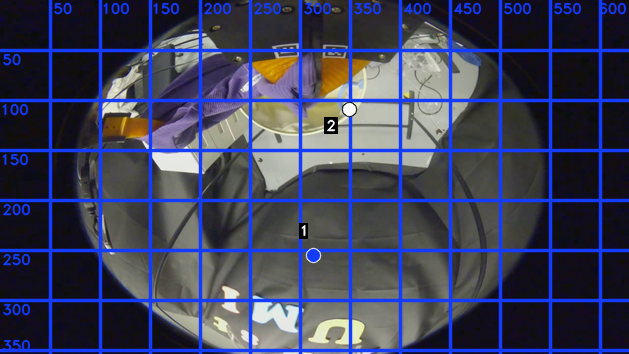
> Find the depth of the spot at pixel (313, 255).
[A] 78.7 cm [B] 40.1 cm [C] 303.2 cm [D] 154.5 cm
A
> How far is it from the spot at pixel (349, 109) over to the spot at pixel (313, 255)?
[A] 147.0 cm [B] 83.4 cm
B
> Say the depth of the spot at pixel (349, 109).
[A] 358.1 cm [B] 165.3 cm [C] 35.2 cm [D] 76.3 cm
C
